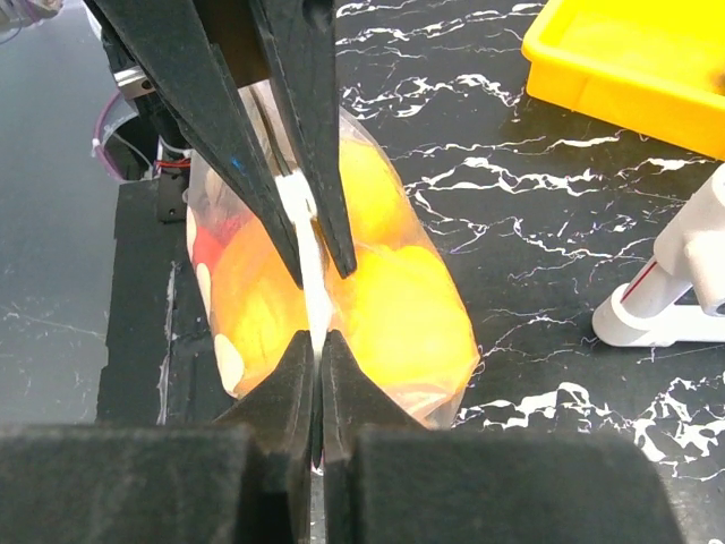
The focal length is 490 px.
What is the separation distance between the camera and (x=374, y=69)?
1.715 ft

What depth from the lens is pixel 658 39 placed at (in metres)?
0.515

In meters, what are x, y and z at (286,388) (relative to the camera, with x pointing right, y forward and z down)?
(-0.016, 0.097, 0.023)

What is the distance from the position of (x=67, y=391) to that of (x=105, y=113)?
309 millimetres

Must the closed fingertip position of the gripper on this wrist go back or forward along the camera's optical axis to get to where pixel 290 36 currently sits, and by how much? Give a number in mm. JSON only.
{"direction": "back", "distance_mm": 28}

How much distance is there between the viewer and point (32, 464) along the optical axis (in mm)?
31

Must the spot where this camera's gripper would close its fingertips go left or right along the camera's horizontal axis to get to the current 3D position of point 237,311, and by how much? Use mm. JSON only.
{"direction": "left", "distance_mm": 38}

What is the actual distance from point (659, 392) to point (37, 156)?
1.987ft

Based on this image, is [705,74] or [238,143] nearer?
[238,143]

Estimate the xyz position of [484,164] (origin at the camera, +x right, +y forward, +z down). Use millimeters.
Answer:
(109, 457, -97)

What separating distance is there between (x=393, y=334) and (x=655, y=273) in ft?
0.605

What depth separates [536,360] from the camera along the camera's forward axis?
0.371 m

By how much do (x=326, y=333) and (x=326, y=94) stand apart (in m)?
0.065

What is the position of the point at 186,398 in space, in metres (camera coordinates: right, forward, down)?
(-0.137, 0.369, 0.098)

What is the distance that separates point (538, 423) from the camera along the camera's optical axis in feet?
1.150

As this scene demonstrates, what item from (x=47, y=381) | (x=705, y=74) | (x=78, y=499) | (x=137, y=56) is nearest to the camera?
(x=78, y=499)

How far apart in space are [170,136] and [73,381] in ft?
0.766

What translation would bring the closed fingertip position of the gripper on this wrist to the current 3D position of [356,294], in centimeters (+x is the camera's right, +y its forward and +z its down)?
(1.1, 3.9, -1.2)

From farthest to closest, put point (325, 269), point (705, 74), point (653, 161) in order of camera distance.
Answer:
point (705, 74), point (653, 161), point (325, 269)

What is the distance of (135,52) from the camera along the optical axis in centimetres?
11.0

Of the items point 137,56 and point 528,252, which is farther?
point 528,252

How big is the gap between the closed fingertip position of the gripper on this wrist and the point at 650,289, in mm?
236

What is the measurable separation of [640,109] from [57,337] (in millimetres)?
534

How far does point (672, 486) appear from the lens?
12.94 inches

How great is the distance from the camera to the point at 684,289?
0.932 ft

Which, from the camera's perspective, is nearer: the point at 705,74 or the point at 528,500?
the point at 528,500

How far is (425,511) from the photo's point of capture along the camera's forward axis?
0.102 feet
